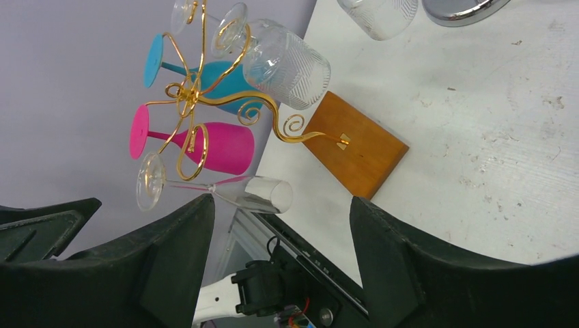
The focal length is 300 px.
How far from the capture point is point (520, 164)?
36.2cm

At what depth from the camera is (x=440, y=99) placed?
45.0 centimetres

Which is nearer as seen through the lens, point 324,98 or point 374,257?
point 374,257

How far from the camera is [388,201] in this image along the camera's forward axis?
485 millimetres

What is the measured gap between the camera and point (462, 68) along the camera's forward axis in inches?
17.05

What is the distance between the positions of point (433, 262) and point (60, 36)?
0.619m

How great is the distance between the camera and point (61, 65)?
490 mm

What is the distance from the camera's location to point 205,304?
474 millimetres

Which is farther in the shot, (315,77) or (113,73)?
(113,73)

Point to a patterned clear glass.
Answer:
(287, 65)

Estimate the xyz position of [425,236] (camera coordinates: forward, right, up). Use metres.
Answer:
(0.093, 0.044, -0.023)

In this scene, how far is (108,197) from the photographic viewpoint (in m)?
0.601

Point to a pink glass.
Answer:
(218,147)

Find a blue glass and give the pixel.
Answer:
[235, 86]

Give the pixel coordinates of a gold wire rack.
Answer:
(187, 95)

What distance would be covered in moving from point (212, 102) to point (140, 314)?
326 millimetres

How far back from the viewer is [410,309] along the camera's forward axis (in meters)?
0.079

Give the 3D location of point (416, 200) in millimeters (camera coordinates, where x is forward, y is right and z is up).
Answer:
(451, 198, -56)

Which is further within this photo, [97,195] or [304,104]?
[97,195]

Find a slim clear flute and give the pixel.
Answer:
(252, 193)

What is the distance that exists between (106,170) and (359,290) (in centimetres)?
52.7

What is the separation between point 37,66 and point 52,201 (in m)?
0.242
